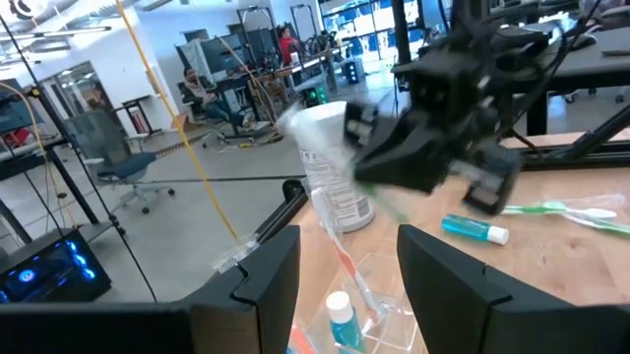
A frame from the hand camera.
**Depth of the spot at column 152, row 220 from the viewer? A rough figure will do. Spell it out.**
three hundred three centimetres

**Is the spot at column 407, row 185 less than 64 centimetres out from the lens? True or false?**
true

**Say which is nearer to the lens: the spot at column 190, row 278 or the spot at column 316, row 326.**
the spot at column 316, row 326

